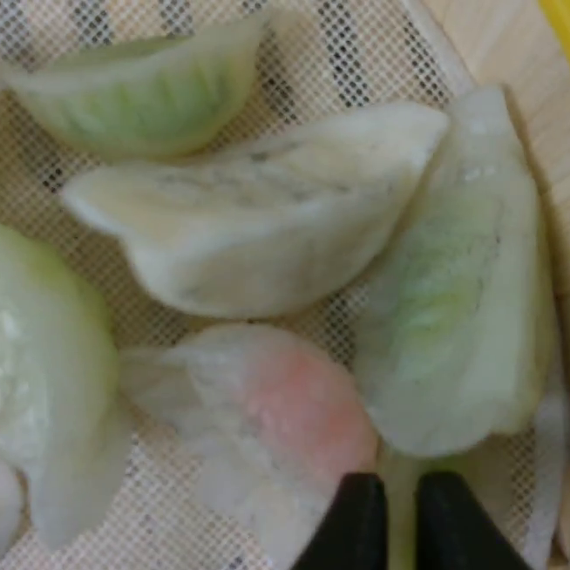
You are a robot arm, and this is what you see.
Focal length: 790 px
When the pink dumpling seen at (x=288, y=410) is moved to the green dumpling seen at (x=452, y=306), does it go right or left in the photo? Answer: right
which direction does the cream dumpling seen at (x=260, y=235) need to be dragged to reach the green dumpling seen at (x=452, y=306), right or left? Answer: right
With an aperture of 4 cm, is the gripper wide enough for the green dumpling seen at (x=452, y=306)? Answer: Yes
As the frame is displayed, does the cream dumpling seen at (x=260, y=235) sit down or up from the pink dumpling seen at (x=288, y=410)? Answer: up
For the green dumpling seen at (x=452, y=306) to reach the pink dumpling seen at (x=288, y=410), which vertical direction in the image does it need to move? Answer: down
